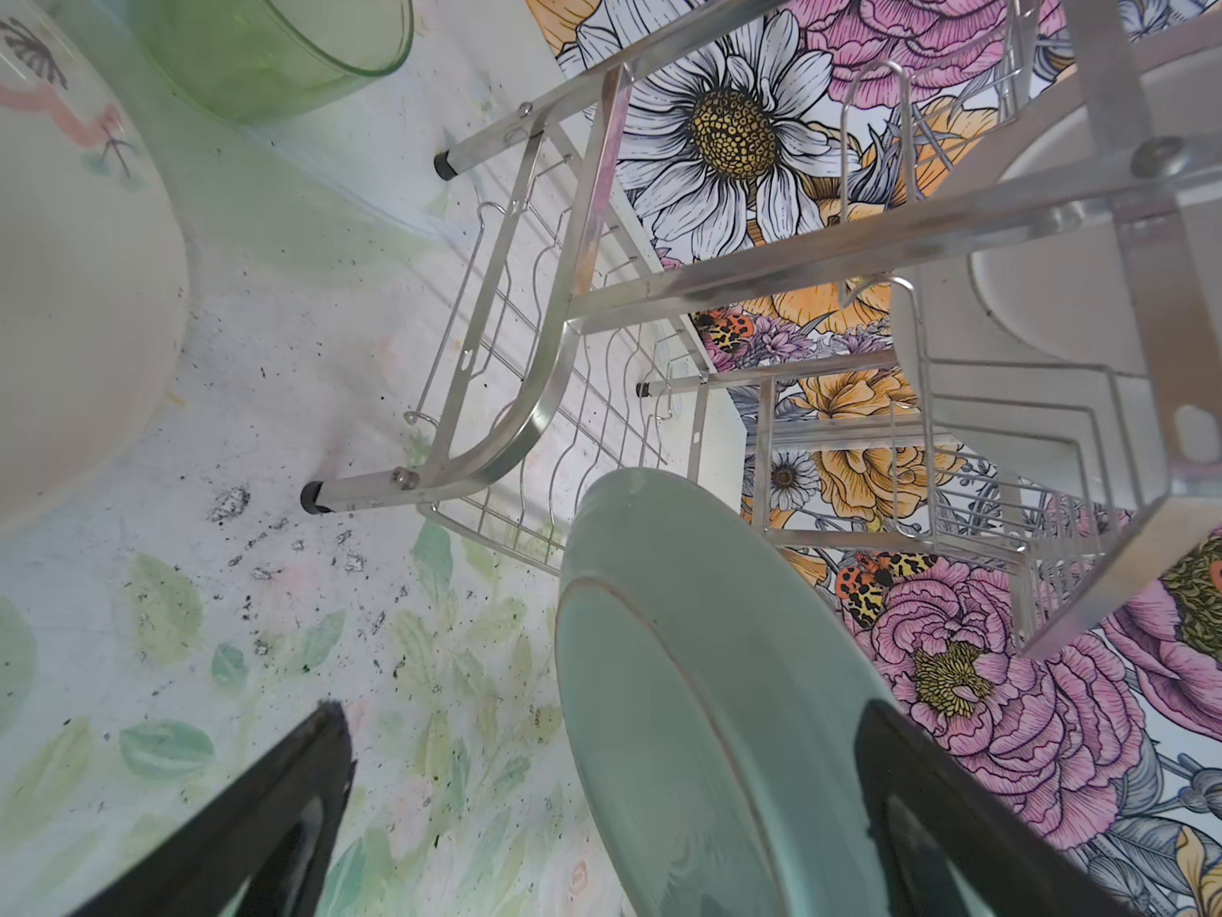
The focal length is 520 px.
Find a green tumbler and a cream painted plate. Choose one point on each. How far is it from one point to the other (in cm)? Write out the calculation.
Green tumbler: pixel (260, 59), depth: about 19.6 cm
Cream painted plate: pixel (37, 237), depth: about 18.8 cm
Difference across the image: about 10.2 cm
Depth difference = 19.6 - 18.8 = 0.8 cm
Straight-line distance = sqrt(difference across the image^2 + depth difference^2) = sqrt(10.2^2 + 0.8^2) = 10.2 cm
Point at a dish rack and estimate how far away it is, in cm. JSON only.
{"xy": [1091, 578], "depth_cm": 16.7}
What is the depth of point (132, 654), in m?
0.204
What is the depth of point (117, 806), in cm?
19.9
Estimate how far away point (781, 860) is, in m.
0.112
